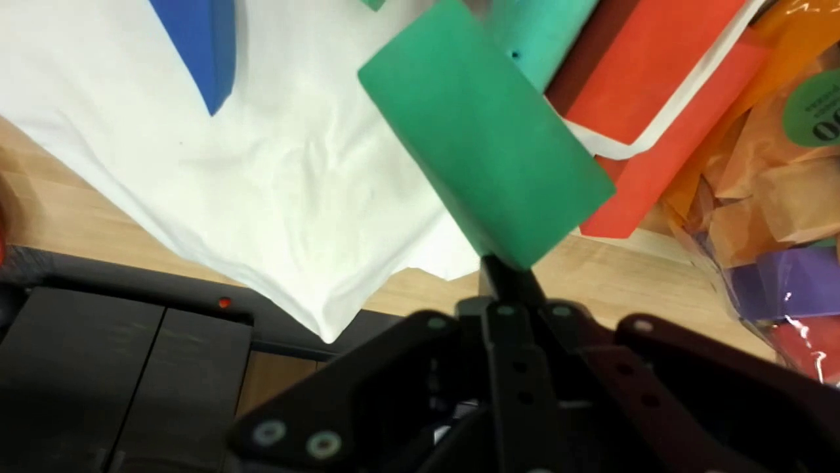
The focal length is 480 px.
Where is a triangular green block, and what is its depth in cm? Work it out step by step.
Location: (486, 131)
Edges: (396, 36), (562, 239)
Apparent span = sqrt((562 - 396)^2 + (239 - 36)^2) = 262 px
True span ≈ 7.7 cm
Depth = focal length * true span / apparent span = 480 * 7.7 / 262 = 14.1 cm
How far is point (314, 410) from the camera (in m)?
0.088
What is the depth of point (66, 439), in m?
1.709
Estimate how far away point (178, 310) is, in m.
2.145
